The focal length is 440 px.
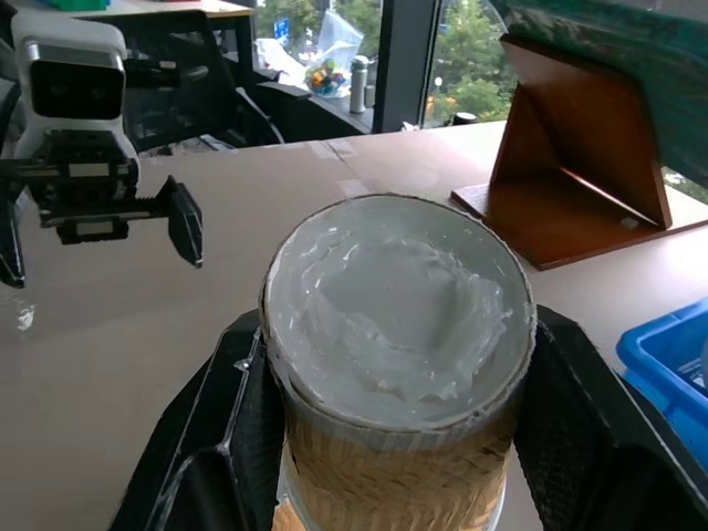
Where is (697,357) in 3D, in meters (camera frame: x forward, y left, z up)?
(0.284, -0.232, -0.061)

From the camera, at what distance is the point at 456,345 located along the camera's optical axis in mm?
74

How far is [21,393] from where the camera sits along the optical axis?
303 mm

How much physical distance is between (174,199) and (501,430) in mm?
225

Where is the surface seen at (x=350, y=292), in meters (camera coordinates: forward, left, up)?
(0.081, 0.000, -0.005)

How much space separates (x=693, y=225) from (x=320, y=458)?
0.584 m

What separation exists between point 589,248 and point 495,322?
0.437 meters

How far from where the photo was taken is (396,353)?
7.4 cm

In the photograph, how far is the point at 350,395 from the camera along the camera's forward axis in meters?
0.068

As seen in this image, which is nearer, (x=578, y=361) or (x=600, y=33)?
(x=578, y=361)

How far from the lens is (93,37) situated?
0.219 meters

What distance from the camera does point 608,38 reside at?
1.050 ft

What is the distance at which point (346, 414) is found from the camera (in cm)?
6.6

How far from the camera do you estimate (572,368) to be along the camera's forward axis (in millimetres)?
66

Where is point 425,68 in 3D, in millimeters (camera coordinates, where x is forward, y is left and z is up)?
(1283, -228, 587)

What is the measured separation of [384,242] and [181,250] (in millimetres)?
192

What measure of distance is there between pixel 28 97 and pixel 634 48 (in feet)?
1.256

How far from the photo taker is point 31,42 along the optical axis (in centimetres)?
20.4

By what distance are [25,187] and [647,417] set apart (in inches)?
10.84

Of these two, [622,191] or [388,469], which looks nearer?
[388,469]

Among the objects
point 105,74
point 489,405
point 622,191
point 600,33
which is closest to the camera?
point 489,405

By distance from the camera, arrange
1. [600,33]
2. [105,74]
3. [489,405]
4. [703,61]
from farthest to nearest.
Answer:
[600,33]
[703,61]
[105,74]
[489,405]
